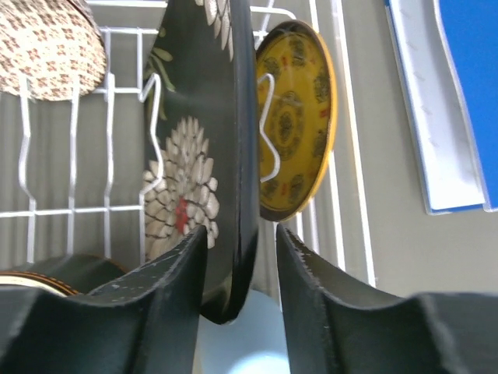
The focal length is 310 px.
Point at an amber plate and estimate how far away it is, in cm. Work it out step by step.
Location: (292, 54)
Edges: (295, 21), (300, 211)
Apparent size = sqrt((300 - 295)^2 + (211 - 21)^2) = 190 px
Actual size ≈ 13.2 cm
Distance = focal length * actual size / apparent size = 310 * 13.2 / 190 = 21.5 cm
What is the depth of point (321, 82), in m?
0.197
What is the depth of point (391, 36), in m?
0.357
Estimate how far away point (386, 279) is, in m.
0.315
